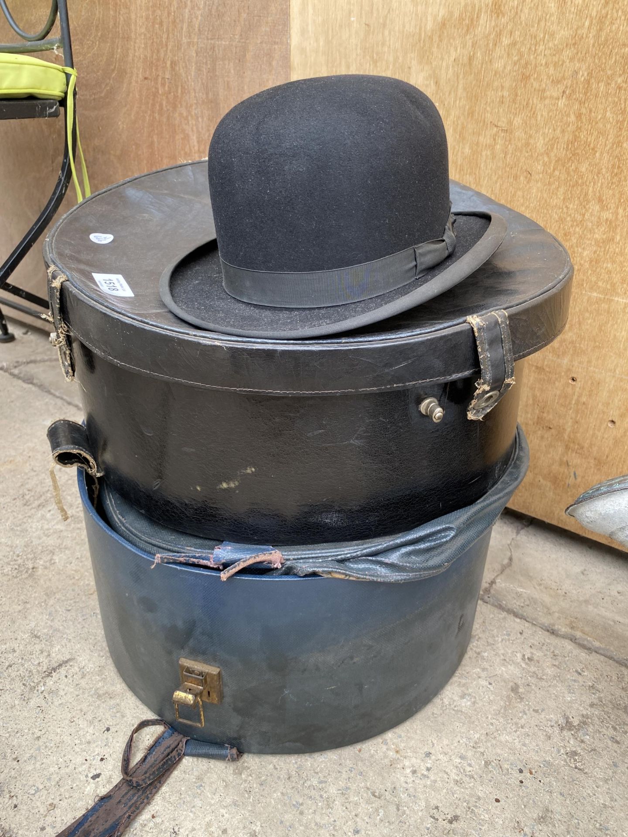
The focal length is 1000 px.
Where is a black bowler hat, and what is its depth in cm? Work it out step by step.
Location: (327, 213)
Edge pixels: (164, 299), (445, 151)
Size in pixels = √((445 - 164)² + (299 - 151)²) = 318 px
True size ≈ 24.8 cm
Depth = focal length · true size / size in pixels = 1000 · 24.8 / 318 = 78.0 cm
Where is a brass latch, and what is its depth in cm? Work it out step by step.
Location: (197, 689)
Edge pixels: (188, 723), (203, 663)
Size in pixels = √((203 - 188)² + (723 - 663)²) = 62 px
True size ≈ 5.5 cm
Depth = focal length · true size / size in pixels = 1000 · 5.5 / 62 = 88.7 cm
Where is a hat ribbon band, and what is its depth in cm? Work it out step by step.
Location: (339, 278)
Edge pixels: (230, 294), (453, 251)
Size in pixels = √((453 - 230)² + (294 - 251)²) = 227 px
True size ≈ 18.1 cm
Depth = focal length · true size / size in pixels = 1000 · 18.1 / 227 = 79.7 cm
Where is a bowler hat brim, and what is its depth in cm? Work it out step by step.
Location: (273, 322)
Edge pixels: (172, 312), (499, 244)
Size in pixels = √((499 - 172)² + (312 - 244)²) = 334 px
True size ≈ 26.7 cm
Depth = focal length · true size / size in pixels = 1000 · 26.7 / 334 = 79.9 cm
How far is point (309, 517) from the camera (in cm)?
81.5
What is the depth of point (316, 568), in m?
0.814
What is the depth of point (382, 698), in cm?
92.4
